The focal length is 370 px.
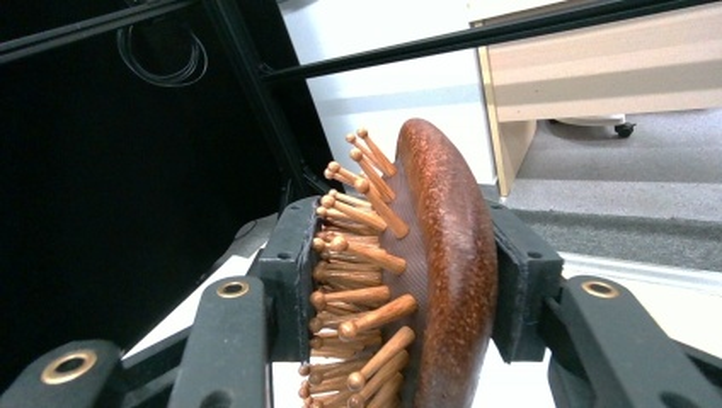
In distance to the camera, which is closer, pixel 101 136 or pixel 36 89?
pixel 36 89

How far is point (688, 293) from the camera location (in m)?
0.310

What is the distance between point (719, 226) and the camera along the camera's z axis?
1.065 m

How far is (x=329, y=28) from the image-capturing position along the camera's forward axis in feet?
4.497

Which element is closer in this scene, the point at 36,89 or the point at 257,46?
the point at 36,89

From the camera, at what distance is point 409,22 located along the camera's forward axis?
1204 millimetres

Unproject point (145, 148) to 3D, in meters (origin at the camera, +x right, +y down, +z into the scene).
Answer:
(-0.715, -0.184, 1.228)

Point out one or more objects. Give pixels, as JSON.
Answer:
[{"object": "brown wooden bristle hairbrush", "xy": [426, 274]}]

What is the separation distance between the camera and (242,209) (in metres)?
1.566

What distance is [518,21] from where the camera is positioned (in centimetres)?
81.2

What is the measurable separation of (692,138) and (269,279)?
186.3 centimetres

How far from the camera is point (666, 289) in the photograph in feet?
1.042

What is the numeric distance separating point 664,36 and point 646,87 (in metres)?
0.139

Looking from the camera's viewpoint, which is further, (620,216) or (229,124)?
(229,124)

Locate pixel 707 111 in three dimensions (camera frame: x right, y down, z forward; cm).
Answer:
(142.2, -37.9, 150.7)

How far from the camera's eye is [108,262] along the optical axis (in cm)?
117.4

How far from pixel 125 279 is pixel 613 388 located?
4.744 feet

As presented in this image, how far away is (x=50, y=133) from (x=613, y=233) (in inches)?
66.54
